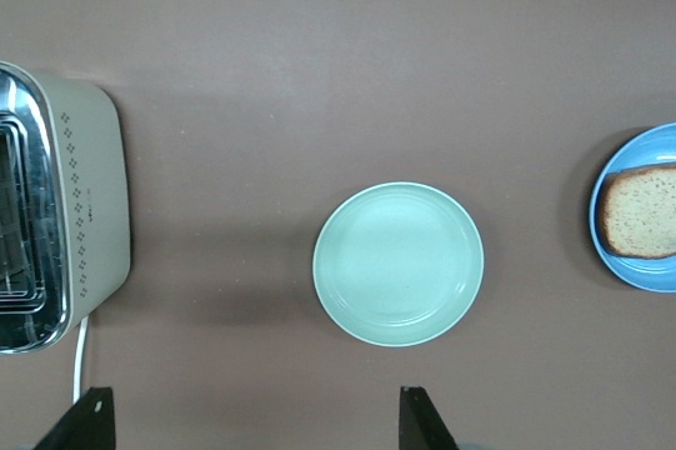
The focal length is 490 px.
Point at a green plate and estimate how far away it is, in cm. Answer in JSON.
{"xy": [400, 258], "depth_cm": 58.0}
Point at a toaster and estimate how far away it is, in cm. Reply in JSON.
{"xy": [28, 140], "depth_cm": 38.8}
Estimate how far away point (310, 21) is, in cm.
54.5
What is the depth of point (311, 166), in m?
0.571
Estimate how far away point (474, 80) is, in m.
0.552
